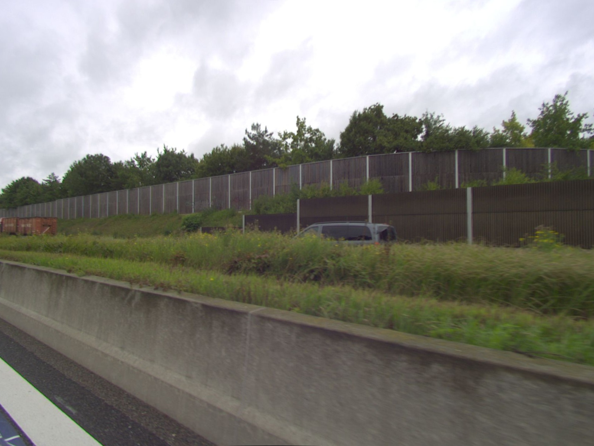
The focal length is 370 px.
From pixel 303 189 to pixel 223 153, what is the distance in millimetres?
19276

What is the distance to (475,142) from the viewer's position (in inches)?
1355

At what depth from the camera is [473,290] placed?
10.6 ft

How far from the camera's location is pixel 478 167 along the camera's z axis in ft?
114

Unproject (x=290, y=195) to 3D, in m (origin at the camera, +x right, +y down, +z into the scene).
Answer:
(-0.81, -2.87, 39.95)

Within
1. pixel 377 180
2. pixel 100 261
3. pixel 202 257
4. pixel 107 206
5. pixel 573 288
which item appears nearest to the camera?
pixel 573 288

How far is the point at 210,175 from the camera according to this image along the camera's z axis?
5190cm

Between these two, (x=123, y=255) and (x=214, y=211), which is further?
(x=214, y=211)

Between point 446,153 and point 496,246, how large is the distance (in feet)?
109

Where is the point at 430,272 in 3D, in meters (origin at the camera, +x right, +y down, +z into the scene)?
(1.23, 0.44, 3.51)

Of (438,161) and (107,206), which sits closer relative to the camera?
(438,161)

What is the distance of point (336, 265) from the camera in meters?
4.24

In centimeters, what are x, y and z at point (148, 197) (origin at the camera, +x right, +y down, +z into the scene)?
(-2530, -418, 6172)

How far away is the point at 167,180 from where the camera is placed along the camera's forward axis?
6156cm

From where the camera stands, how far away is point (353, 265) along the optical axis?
425 centimetres

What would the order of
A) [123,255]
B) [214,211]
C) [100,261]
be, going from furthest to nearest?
[214,211] > [123,255] > [100,261]

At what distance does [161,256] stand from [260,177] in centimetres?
3984

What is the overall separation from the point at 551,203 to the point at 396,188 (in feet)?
58.3

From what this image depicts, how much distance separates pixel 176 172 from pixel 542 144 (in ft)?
164

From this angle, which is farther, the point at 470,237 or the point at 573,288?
the point at 470,237

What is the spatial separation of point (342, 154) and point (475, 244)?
36689mm

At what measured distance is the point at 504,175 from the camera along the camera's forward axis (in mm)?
34319

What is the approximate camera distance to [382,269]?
3.88 m
